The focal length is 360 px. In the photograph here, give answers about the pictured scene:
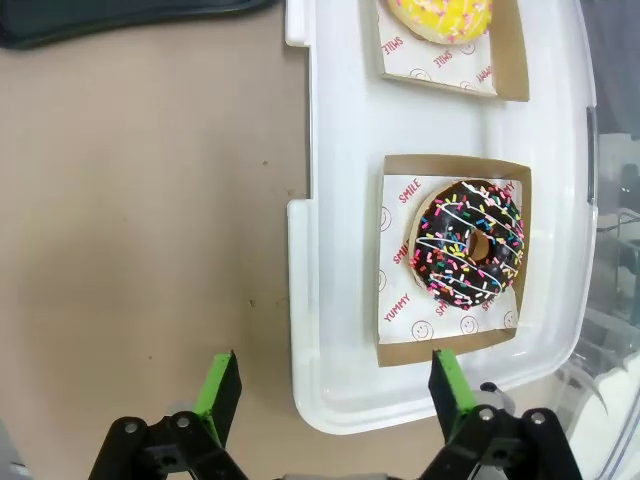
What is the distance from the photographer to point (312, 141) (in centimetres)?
20.6

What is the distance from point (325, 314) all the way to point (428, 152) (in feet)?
0.41

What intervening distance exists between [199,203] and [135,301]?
3.01 inches

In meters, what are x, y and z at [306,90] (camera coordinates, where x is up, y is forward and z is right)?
(0.097, 0.205, -0.005)

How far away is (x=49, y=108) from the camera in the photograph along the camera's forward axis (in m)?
0.18

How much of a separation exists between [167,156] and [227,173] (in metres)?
0.04

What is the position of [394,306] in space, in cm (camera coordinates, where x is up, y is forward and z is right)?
(-3.5, 22.5, 5.1)

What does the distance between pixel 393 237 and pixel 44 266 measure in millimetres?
233

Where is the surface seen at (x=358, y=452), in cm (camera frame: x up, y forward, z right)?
(-16.7, 27.0, 3.7)

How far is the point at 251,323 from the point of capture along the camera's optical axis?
230 mm

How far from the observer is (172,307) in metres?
0.22

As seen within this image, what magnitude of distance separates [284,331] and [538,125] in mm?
245

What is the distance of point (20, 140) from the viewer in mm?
182

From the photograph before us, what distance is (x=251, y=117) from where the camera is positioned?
0.20m

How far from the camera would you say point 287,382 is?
0.802 feet

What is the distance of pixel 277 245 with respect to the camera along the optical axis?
0.728 ft

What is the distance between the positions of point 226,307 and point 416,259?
0.12 m

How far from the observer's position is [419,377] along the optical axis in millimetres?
252
